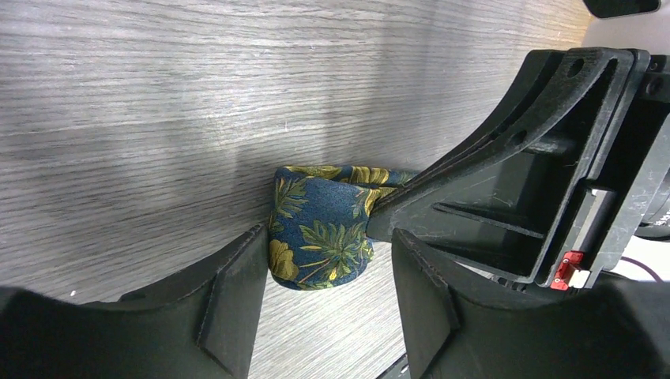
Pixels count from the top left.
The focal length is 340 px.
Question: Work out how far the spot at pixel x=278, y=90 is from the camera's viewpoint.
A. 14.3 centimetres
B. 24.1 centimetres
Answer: A.

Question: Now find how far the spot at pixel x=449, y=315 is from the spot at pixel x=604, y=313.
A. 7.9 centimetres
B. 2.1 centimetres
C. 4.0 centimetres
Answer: C.

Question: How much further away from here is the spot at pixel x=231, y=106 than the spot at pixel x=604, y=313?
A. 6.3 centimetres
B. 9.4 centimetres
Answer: B.

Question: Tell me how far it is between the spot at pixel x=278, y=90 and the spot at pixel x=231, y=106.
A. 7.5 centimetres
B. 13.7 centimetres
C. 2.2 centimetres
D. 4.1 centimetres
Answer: C.

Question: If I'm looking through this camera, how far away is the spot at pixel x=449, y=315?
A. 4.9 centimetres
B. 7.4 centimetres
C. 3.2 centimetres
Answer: B.

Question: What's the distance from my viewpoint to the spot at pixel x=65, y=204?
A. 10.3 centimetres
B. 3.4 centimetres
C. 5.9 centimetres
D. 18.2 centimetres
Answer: A.

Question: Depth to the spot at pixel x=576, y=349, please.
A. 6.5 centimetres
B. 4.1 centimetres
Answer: B.

